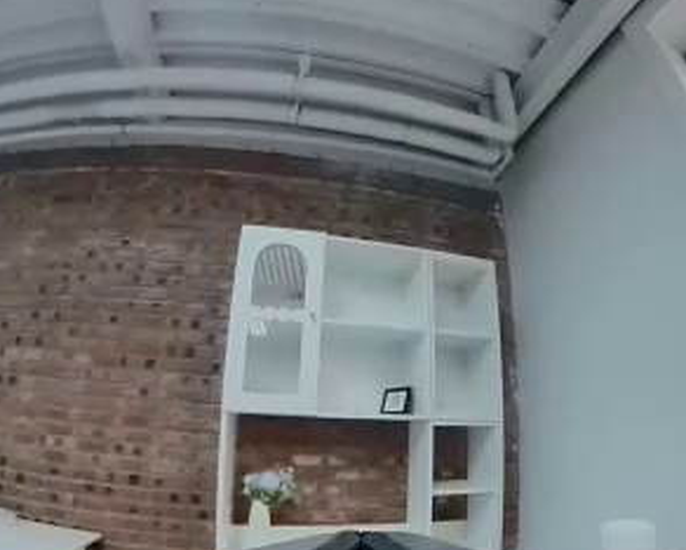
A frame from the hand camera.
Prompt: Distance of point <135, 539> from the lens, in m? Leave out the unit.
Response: 1.00

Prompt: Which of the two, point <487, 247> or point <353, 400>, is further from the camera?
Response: point <487, 247>

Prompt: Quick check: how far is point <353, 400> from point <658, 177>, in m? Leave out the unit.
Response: 1.43

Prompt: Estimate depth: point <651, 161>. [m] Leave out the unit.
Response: 1.06

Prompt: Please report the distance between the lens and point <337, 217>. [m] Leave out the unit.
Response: 1.72

